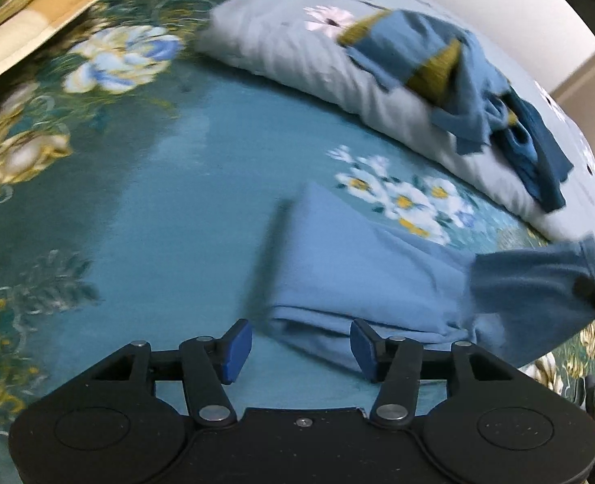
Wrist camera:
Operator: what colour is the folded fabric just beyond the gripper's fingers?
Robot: blue
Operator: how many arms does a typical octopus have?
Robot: an octopus has eight arms.
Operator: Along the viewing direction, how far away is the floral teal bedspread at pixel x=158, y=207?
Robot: 28.0 cm.
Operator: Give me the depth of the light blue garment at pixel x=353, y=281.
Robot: 27.0 cm.
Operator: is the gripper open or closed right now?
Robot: it's open
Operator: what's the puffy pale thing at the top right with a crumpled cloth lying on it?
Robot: it looks like a pillow.
